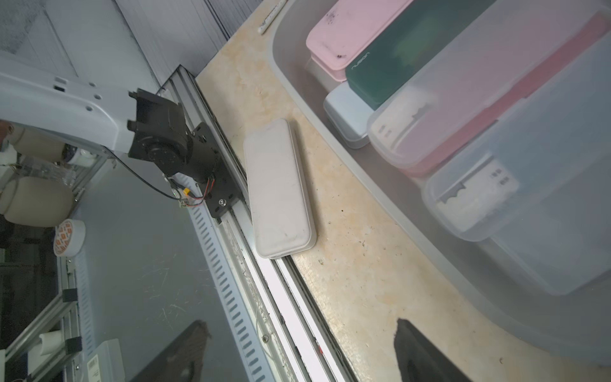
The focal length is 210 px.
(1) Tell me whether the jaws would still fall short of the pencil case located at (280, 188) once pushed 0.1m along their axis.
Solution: Yes.
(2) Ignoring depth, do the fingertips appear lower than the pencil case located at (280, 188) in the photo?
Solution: Yes.
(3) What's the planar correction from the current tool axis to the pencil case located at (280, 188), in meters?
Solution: Left by 0.034m; down by 0.040m.
